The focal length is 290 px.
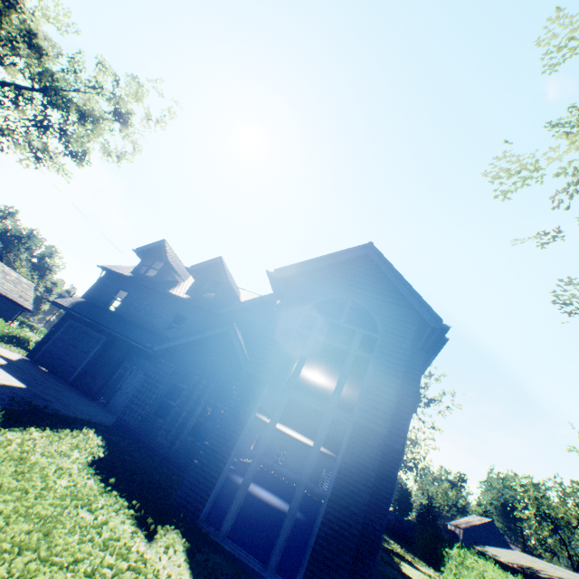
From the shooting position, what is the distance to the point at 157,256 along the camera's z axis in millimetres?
20797

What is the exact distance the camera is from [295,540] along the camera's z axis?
9633mm

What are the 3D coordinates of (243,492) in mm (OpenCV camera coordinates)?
(-1079, 4796, 6836)

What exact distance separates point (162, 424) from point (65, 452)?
14.8 ft

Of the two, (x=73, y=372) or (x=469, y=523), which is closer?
(x=73, y=372)

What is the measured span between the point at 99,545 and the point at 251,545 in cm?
368

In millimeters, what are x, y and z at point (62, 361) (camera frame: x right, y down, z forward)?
(-13210, 4192, 16875)

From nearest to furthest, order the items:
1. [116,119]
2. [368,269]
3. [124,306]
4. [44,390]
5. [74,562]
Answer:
[74,562]
[368,269]
[44,390]
[124,306]
[116,119]

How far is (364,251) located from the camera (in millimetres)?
9562

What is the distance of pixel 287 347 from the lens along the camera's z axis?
28.5ft

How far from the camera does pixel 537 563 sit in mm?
36906

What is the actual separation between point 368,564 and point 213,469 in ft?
13.7

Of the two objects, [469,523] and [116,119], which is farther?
[469,523]

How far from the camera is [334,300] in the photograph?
31.0ft

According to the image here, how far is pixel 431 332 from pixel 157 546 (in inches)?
309

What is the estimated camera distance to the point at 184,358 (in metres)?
13.0

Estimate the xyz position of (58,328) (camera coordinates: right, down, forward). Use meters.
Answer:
(-14.53, 2.47, 18.20)

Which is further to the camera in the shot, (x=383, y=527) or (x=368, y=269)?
(x=368, y=269)

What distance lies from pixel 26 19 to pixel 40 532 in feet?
79.8

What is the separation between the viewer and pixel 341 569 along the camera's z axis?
584cm

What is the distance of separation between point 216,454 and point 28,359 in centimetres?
1638

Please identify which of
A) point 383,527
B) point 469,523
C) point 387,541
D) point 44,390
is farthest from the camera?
point 469,523

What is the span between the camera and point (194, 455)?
10.7 m
